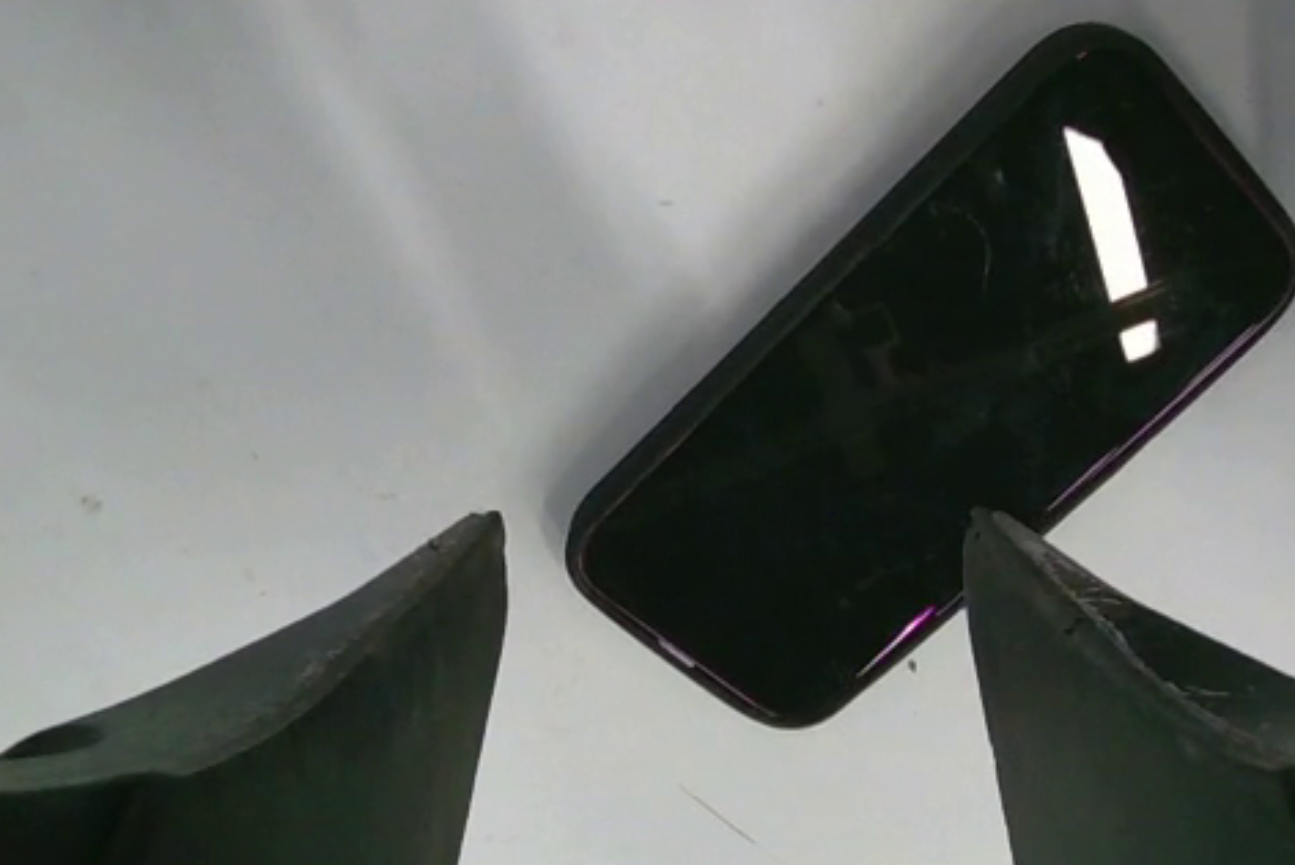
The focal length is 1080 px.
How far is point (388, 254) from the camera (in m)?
0.201
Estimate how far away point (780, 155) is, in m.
0.201
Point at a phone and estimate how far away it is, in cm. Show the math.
Position in the image: (945, 369)
Opposite edges: (673, 666), (1214, 124)
Size in pixels = √((1214 − 673)² + (666 − 124)²) = 766 px
Physical size ≈ 15.1 cm
Distance from the camera = focal length × physical size ÷ size in pixels = 1080 × 15.1 ÷ 766 = 21.3 cm
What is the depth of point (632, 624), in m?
0.222
